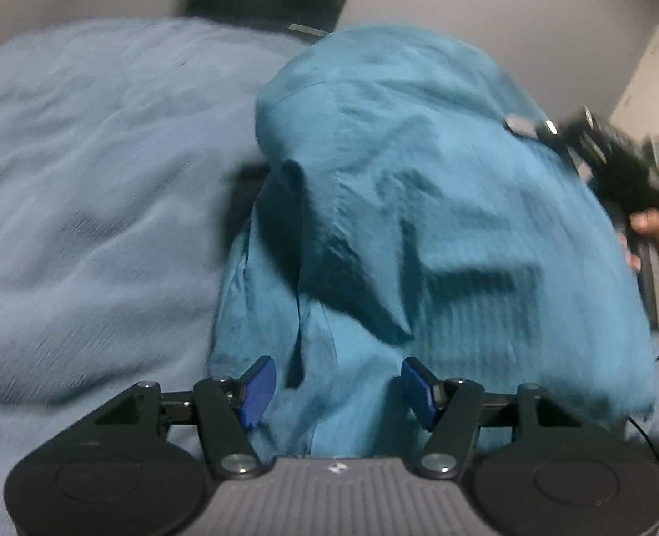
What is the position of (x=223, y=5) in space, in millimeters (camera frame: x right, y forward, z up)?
(-587, 1397, 1479)

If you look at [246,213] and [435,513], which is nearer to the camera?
[435,513]

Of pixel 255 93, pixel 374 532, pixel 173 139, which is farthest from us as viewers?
pixel 255 93

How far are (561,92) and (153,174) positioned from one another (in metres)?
2.582

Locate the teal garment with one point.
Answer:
[420, 234]

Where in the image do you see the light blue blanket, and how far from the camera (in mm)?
(79,207), 200 mm

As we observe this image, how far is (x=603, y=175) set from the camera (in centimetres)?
22.1

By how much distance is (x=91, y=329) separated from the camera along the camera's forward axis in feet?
0.489

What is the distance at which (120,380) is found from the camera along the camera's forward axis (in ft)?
0.521

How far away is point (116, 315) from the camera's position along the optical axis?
167 millimetres

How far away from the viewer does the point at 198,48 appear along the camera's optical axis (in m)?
0.573

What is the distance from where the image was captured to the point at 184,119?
0.332m

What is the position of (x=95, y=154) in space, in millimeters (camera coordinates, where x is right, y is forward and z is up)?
(-207, 235, 104)

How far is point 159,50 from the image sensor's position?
0.508 metres

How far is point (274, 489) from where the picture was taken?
52mm

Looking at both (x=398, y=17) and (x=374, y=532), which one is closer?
(x=374, y=532)

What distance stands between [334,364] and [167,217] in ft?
0.621

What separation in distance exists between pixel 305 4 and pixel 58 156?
5.896ft

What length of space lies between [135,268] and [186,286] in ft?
0.126
